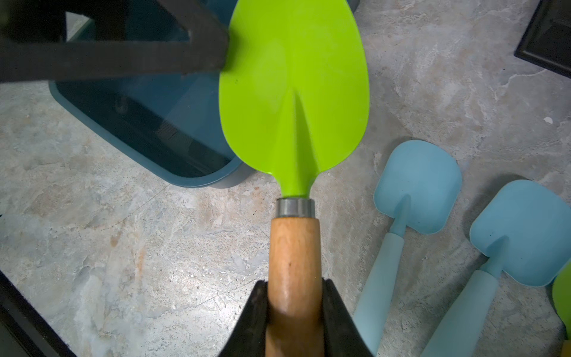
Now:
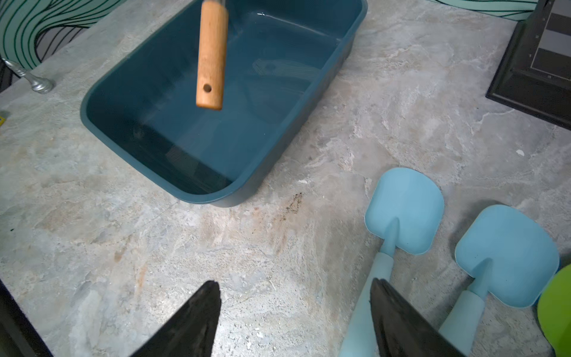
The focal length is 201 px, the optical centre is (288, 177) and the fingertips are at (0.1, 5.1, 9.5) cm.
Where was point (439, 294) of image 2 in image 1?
[450, 273]
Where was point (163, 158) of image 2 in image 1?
[153, 136]
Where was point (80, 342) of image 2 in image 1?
[85, 325]
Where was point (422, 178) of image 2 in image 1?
[437, 151]
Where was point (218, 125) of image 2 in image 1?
[210, 97]
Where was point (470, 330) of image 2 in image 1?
[482, 308]
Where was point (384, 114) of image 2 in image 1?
[396, 78]
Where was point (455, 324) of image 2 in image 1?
[466, 303]
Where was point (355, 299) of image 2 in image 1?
[362, 280]
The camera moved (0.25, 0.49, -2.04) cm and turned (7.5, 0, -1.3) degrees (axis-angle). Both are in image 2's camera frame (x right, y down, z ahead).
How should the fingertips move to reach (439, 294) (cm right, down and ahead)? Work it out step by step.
Match in image 1: (450, 273)
Lens distortion: small
Without the rotation = (450, 273) rotated by (-7.5, 0, 1.3) degrees = (460, 312)
Disparity in x = 460 - 439 = 21 px
Pixels from centre = 460 - 288 = 172 px
Depth = (focal length × move right - pixels from centre × move ahead) / disparity = (201 × 0.25 - 172 × (-2.04)) / 21 = (50.25 - (-350.88)) / 21 = 401.13 / 21 = 19.1 cm
Right of the camera ≈ 14.4 cm
Down from the camera ≈ 10.4 cm
From the fingertips = (right, down, depth) - fingertips = (14.4, 10.4, 19.1) - (0.1, 5.1, 9.5) = (14.3, 5.3, 9.6) cm
Between the fingers? no
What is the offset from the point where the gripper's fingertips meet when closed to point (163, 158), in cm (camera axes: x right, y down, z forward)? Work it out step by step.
Match in image 1: (153, 136)
Lens distortion: small
Without the rotation = (153, 136) rotated by (-7.5, 0, 1.3) degrees = (156, 160)
Disparity in x = 156 - 163 = -7 px, too small to triangulate
Estimated depth ≈ 27.3 cm
Right of the camera ≈ -17.1 cm
Down from the camera ≈ -2.4 cm
From the fingertips = (right, down, depth) - fingertips = (-17.1, -2.4, 27.3) - (0.1, 5.1, 9.5) = (-17.2, -7.5, 17.8) cm
Between the fingers? no
